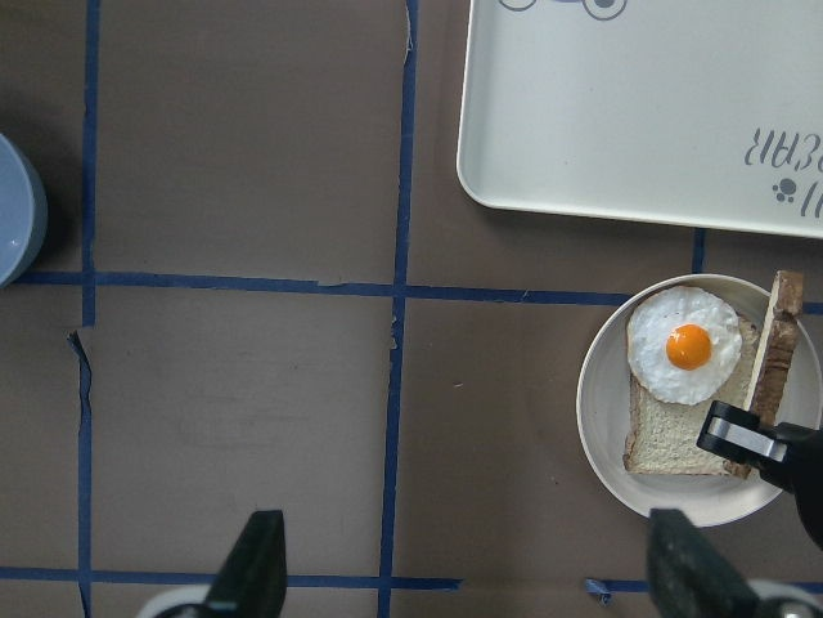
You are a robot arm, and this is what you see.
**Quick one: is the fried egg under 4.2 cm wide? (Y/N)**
N

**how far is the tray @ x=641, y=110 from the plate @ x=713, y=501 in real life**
31.7 cm

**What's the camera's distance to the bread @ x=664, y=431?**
46.9 cm

